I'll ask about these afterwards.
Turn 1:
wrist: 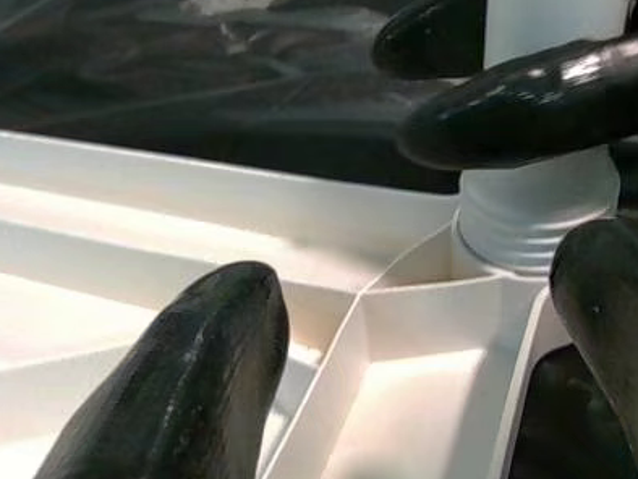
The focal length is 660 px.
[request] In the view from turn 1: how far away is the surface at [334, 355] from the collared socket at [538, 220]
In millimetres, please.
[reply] 67 millimetres.
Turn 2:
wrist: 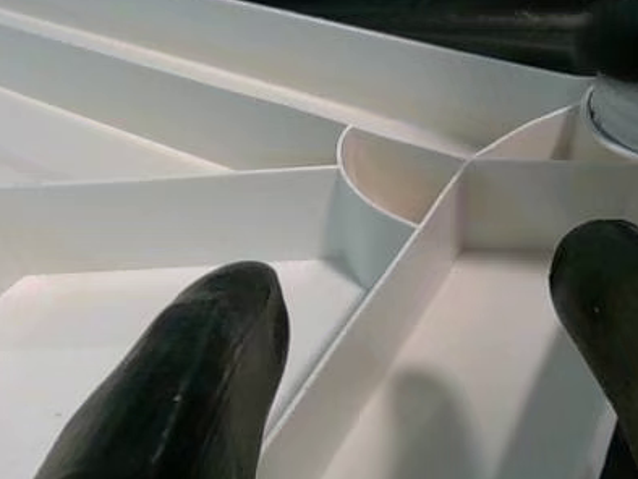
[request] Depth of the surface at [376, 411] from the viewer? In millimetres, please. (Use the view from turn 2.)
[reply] 142 millimetres.
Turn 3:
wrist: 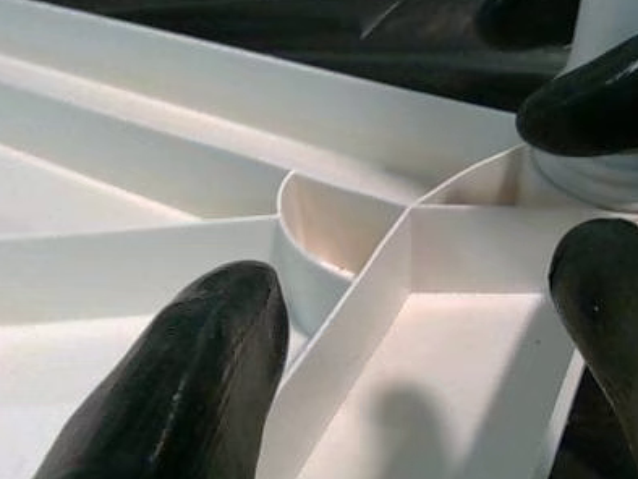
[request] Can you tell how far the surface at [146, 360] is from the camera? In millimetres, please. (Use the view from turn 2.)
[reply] 72 millimetres.
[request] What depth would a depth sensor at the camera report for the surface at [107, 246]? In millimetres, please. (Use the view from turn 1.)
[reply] 224 millimetres.
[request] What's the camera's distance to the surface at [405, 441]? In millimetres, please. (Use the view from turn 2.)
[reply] 135 millimetres.
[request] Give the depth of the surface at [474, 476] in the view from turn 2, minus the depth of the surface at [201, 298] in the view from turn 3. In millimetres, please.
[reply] 43 millimetres.
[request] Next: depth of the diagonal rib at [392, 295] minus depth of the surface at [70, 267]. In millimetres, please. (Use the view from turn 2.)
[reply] -34 millimetres.
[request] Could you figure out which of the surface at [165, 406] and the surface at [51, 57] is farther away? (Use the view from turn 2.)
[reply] The surface at [51, 57].
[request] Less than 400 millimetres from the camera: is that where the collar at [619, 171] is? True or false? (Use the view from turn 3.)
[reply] True.
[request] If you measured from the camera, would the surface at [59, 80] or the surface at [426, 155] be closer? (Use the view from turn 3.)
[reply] The surface at [426, 155].
